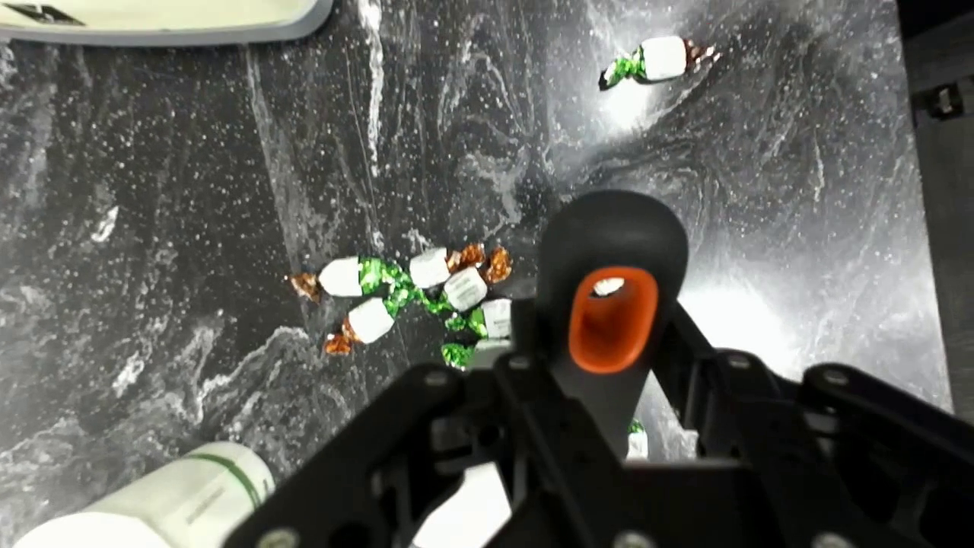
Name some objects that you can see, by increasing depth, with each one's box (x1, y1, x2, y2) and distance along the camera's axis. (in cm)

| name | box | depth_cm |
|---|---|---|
| white plastic bottle | [14, 441, 274, 548] | 27.2 |
| wrapped candy | [599, 36, 719, 91] | 29.7 |
| wrapped candy | [409, 244, 486, 289] | 30.9 |
| wrapped candy | [420, 247, 512, 314] | 31.1 |
| wrapped candy | [317, 256, 401, 297] | 31.2 |
| wrapped candy | [446, 298, 511, 339] | 31.5 |
| wrapped candy | [324, 297, 398, 355] | 31.6 |
| wrapped candy | [285, 272, 320, 304] | 32.3 |
| wrapped candy | [626, 419, 648, 460] | 33.0 |

